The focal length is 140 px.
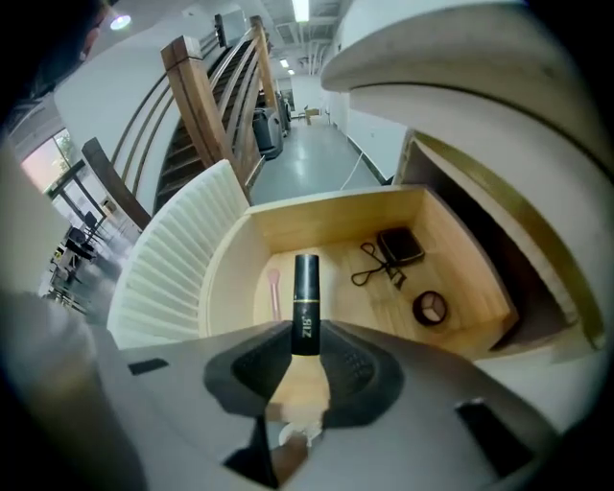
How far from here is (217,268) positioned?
0.144m

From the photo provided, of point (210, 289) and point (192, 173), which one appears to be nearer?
point (210, 289)

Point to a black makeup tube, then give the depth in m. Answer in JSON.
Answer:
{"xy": [305, 297], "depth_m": 0.105}

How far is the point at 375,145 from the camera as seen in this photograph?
124.2 cm

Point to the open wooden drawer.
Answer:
[460,254]

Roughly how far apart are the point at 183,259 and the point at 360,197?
0.221 meters

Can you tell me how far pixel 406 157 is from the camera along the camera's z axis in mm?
162

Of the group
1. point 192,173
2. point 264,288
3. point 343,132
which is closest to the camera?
point 264,288

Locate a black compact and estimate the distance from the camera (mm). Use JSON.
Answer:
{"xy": [400, 245], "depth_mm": 224}

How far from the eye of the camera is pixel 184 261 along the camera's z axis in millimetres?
113

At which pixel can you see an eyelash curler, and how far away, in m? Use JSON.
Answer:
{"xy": [386, 265], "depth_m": 0.214}

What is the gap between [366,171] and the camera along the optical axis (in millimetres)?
1482

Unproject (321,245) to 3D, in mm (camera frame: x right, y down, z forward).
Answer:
(26, -7, 260)

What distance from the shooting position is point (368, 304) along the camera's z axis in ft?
0.630

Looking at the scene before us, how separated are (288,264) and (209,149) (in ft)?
3.075

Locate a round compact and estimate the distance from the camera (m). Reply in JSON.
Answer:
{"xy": [431, 307], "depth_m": 0.163}

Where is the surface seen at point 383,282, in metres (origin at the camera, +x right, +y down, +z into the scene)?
(0.117, 0.052, 0.206)

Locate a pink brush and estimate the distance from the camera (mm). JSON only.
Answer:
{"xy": [274, 288], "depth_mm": 228}

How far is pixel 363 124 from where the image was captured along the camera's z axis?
1.417 m

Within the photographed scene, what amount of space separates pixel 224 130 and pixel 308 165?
1166mm

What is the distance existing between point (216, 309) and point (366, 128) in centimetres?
210.3

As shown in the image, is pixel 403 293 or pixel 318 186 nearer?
pixel 403 293

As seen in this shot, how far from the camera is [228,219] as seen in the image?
6.73 inches
